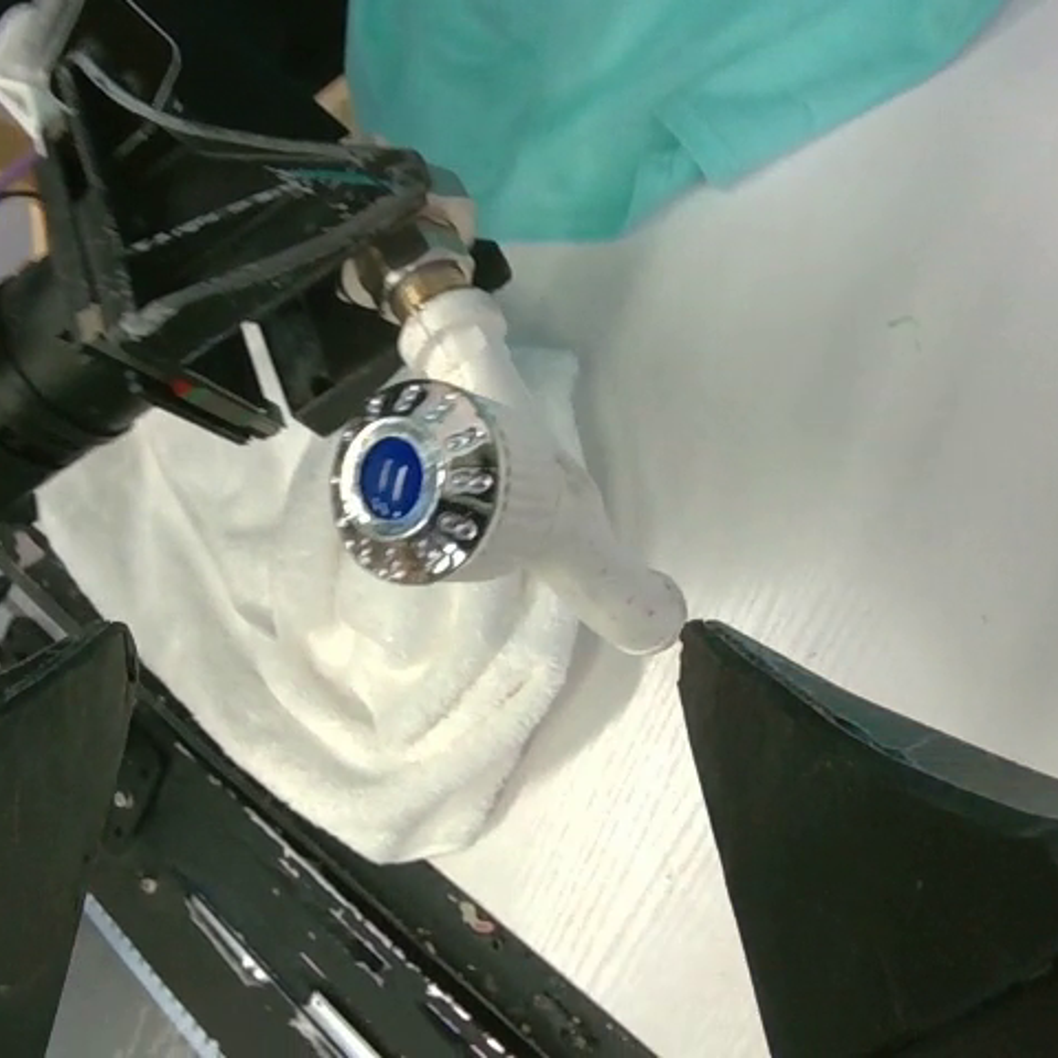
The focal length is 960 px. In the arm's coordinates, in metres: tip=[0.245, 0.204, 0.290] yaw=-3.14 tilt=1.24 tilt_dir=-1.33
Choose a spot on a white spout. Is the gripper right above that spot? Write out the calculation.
White spout: at (587, 558)
Spot straight below the gripper: (820, 737)
Gap right in the image ≈ 0.004 m
Gap up in the image ≈ 0.024 m
Image right, in the arm's axes = (cos(yaw), sin(yaw)) = (cos(-3.14), sin(-3.14)) = (-1.000, -0.002)
Image up, in the arm's axes = (-sin(yaw), cos(yaw)) = (0.002, -1.000)
Move = gap right × image right + gap up × image up = 0.004 × (-1.000, -0.002) + 0.024 × (0.002, -1.000) = (-0.004, -0.024) m
New position = tip + move = (0.245, 0.204) + (-0.004, -0.024) = (0.241, 0.180) m
Distance to move = √((-0.004)² + (-0.024)²) = 0.024 m
Lined up (within 0.02 m)? 0.024 ≥ 0.02, so no
